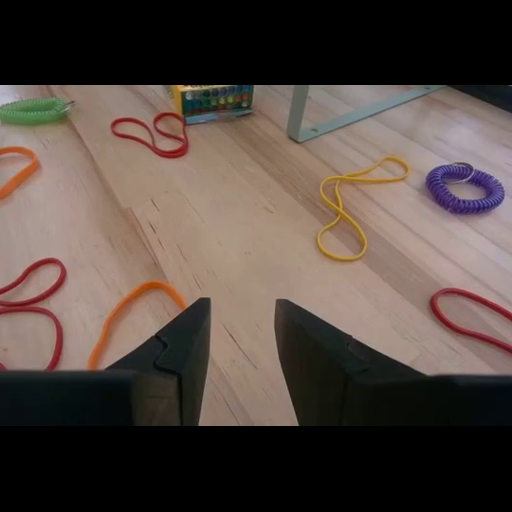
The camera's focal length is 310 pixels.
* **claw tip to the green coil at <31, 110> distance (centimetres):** 31.2
